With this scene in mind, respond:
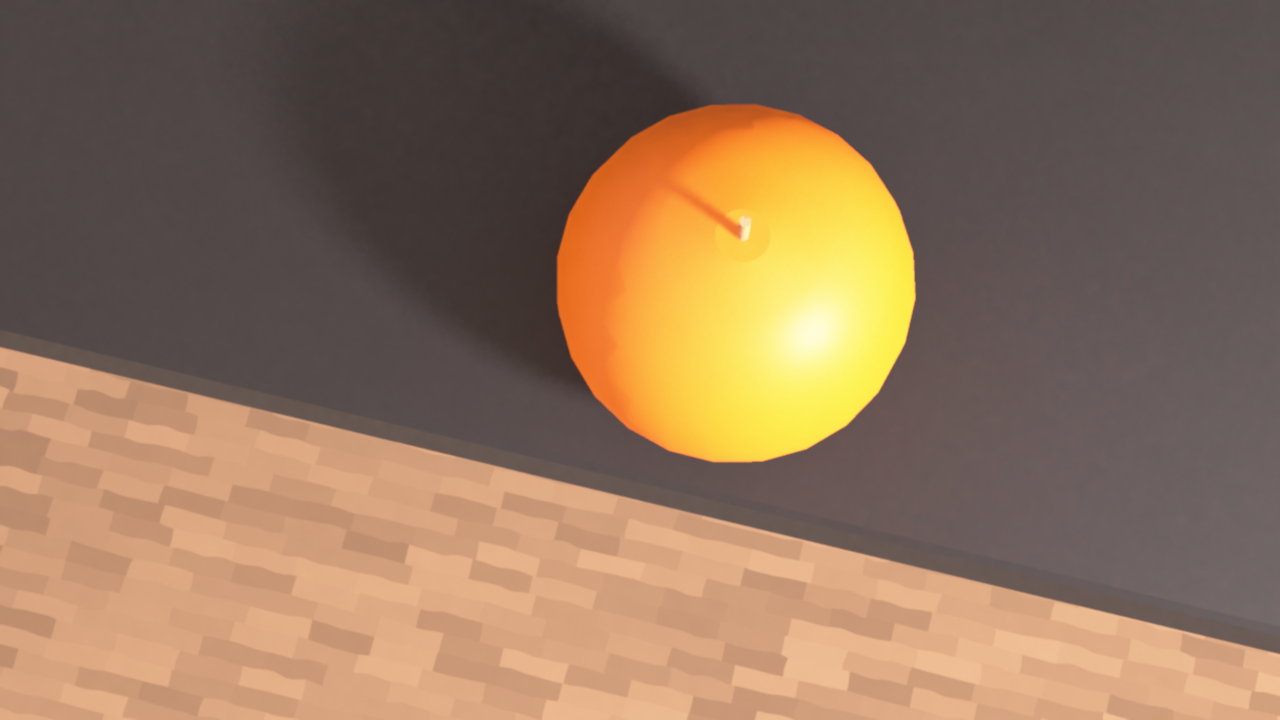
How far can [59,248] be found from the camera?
534 mm

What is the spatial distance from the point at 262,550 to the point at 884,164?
3.296ft

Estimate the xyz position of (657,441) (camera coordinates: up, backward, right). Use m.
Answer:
(-0.019, -0.485, 0.004)

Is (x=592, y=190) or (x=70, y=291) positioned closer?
(x=592, y=190)

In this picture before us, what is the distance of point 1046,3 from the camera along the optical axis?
55.0cm

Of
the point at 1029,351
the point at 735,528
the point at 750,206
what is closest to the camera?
the point at 750,206

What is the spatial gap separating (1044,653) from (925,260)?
0.97m

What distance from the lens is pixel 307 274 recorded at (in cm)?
53.3

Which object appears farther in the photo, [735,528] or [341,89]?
[735,528]

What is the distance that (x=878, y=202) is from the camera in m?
0.47

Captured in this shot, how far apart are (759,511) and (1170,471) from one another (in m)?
0.10

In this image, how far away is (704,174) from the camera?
1.509 ft

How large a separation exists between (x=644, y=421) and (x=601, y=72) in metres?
0.11

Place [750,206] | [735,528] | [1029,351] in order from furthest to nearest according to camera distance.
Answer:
1. [735,528]
2. [1029,351]
3. [750,206]

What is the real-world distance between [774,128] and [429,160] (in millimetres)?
110

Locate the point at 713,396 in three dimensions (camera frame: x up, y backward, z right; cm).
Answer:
(-0.8, -46.0, 1.6)

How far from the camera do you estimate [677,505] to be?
540 mm

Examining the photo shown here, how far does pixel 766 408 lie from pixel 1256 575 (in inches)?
5.57

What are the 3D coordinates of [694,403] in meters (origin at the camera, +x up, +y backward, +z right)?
(-0.010, -0.462, 0.012)

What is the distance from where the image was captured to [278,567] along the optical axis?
146.8 centimetres

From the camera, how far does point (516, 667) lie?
57.14 inches

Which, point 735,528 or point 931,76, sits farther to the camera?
point 735,528

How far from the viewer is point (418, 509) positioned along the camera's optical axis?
1477 millimetres
